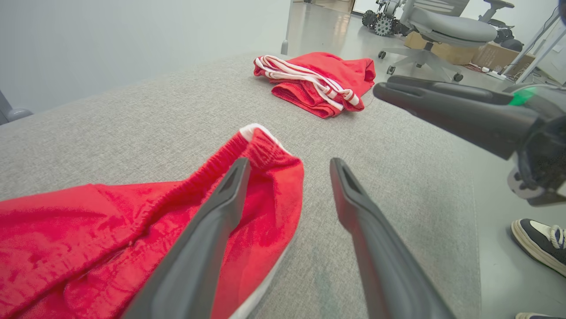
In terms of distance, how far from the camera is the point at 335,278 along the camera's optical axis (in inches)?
5.48

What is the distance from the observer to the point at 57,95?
231 millimetres

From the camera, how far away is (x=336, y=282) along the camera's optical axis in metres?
0.137

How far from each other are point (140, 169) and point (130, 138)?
0.044 meters

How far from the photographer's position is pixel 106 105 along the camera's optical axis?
22.8cm

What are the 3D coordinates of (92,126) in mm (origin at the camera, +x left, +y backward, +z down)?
(178, -195, -28)

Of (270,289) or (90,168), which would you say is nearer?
(270,289)

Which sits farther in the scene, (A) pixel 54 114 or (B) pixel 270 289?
(A) pixel 54 114

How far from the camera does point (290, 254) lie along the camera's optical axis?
144 millimetres

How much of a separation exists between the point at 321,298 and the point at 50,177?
199 mm

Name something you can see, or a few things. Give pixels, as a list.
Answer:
- office chair (442, 27)
- shoe (537, 241)

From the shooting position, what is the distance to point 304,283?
0.434ft

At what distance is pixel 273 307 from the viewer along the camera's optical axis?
4.69 inches

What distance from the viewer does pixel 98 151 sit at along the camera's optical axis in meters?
0.175

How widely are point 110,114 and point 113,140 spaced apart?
0.156 feet

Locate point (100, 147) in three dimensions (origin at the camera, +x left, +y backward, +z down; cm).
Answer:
(15.5, -17.9, -0.8)

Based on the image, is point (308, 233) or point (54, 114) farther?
point (54, 114)
